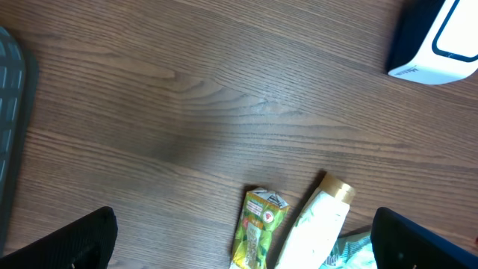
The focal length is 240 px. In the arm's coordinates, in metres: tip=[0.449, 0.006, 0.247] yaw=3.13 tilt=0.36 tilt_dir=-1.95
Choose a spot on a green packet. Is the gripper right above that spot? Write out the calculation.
Green packet: pixel (264, 208)
Spot straight below the gripper: (214, 138)
Offset right in the picture ~ 0.062 m
Offset up in the picture ~ -0.083 m
Picture right, in the arm's axes = (cos(yaw), sin(yaw)) = (cos(3.13), sin(3.13)) = (-1.000, 0.012)
Picture up, in the arm's axes = (-sin(yaw), cos(yaw)) = (-0.012, -1.000)
Move = offset right * picture right + offset up * picture up = 0.062 * (-1.000, 0.012) + (-0.083) * (-0.012, -1.000) = (-0.061, 0.084) m
Target = tip + move = (0.449, 0.006) + (-0.061, 0.084) = (0.388, 0.090) m
Distance to move = sqrt((-0.061)**2 + 0.084**2) = 0.104 m
Lined up (within 0.02 m)? 0.104 >= 0.02, so no
